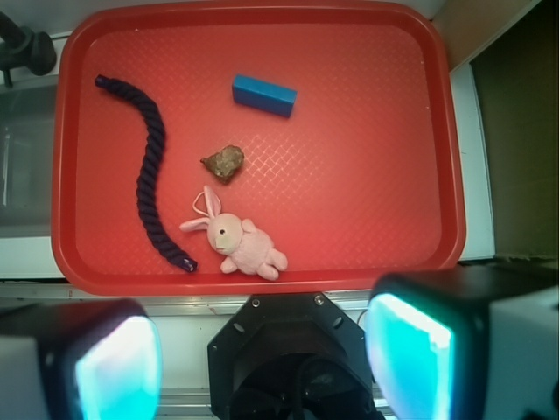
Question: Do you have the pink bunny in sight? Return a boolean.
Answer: True

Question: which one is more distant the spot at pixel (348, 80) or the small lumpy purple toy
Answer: This photo doesn't show any small lumpy purple toy.

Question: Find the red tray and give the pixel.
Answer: (385, 131)

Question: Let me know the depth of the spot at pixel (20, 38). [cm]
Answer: It's 27.3 centimeters away.

